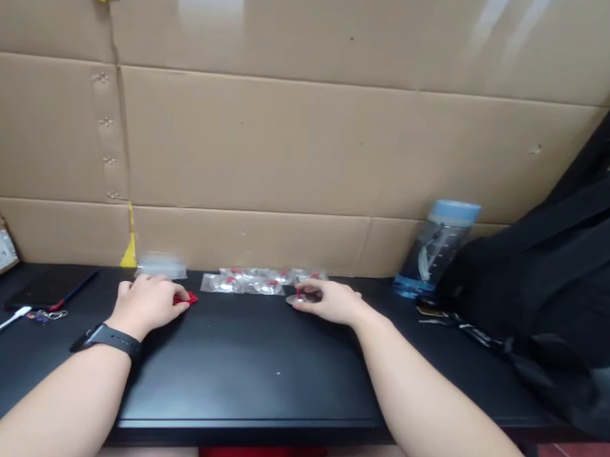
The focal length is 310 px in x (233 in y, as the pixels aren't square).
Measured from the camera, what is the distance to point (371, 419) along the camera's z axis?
1.101 feet

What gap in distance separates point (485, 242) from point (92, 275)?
2.496 ft

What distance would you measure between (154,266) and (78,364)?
332 millimetres

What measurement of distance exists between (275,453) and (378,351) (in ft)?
1.085

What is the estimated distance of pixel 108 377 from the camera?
24.2 centimetres

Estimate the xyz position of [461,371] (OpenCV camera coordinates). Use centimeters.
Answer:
(23.7, 29.6, 49.9)

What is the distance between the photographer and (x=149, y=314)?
0.336m

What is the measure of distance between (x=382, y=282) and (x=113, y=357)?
57.3cm

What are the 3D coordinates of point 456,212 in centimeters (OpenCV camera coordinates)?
(24.7, -2.8, 59.6)

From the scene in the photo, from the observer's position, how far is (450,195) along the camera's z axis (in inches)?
26.50

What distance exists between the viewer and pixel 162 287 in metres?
0.388

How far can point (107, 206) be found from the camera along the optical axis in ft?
1.692

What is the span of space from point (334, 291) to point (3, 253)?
583mm

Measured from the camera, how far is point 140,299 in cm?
35.7

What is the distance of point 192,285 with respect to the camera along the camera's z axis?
53.2cm

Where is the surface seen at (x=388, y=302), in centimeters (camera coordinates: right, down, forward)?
(16.6, 20.9, 66.4)

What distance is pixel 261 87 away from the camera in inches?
20.06
